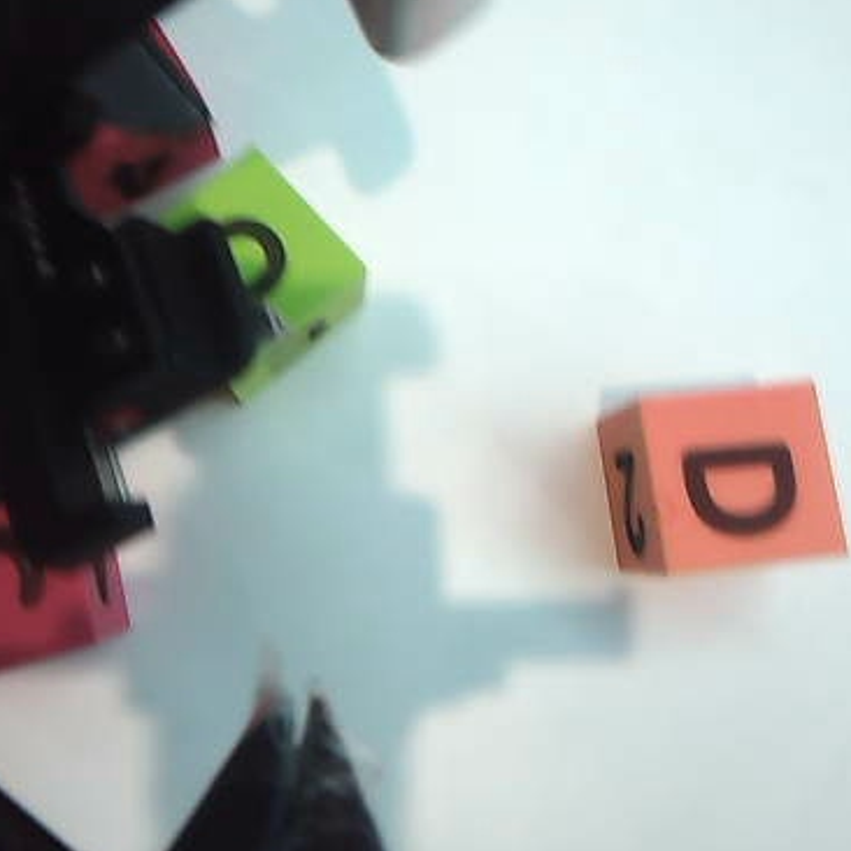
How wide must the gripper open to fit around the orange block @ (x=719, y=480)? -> 6.6 centimeters
